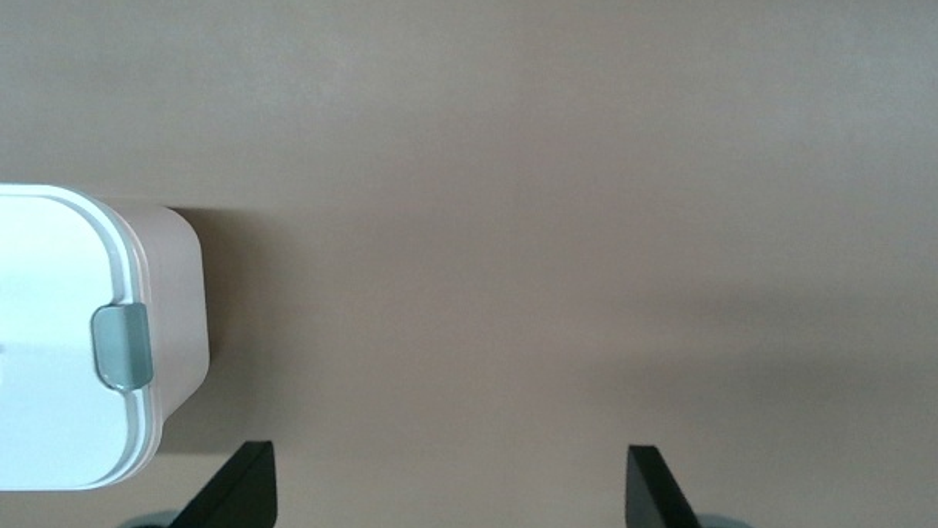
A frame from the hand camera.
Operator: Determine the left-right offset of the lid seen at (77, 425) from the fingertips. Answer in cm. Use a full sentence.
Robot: Laterally, the lid seen at (77, 425) lies away from the gripper tips by 29.7 centimetres left.
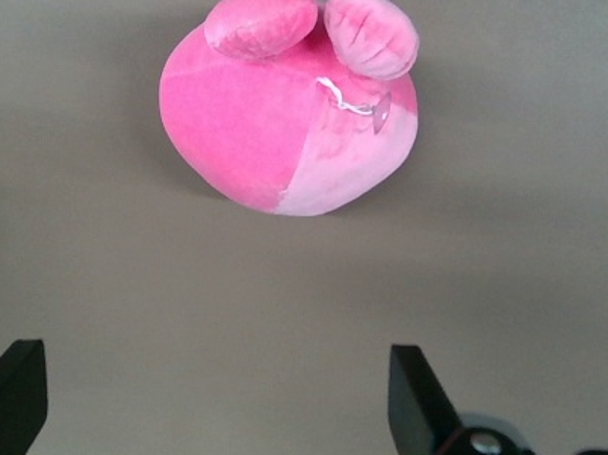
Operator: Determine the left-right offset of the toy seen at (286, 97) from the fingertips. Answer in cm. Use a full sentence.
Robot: Laterally, the toy seen at (286, 97) lies away from the gripper tips by 2.7 centimetres right.
